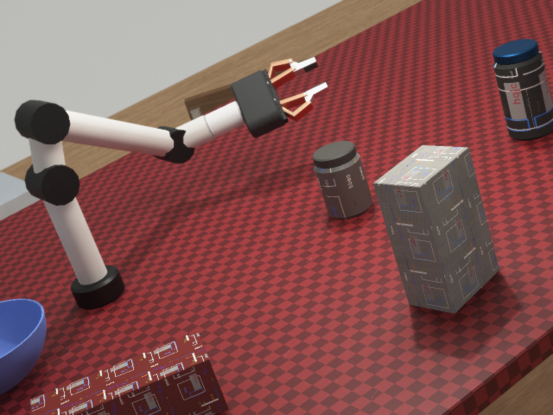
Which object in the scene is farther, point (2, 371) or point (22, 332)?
point (22, 332)

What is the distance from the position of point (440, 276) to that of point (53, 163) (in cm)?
57.0

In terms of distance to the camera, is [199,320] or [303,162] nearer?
[199,320]

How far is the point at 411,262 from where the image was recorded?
3.771 ft

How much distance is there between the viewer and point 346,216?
1450 millimetres

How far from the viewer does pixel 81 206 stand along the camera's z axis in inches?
73.38

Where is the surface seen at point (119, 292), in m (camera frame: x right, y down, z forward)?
(-0.229, 0.124, 1.455)

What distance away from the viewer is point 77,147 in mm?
5601

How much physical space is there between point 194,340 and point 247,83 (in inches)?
24.65

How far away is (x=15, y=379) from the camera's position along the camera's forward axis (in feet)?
4.19

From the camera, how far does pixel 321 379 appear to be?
110.8cm

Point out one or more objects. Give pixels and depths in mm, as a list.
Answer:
- box [437,226]: 1107 mm

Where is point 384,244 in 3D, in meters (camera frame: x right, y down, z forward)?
(0.147, 0.050, 1.351)

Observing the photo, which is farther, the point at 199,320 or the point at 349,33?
the point at 349,33

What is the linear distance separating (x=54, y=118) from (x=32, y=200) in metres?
1.87

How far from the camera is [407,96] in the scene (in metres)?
1.86

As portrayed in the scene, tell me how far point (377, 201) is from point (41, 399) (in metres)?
0.59

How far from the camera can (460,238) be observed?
1.14 metres
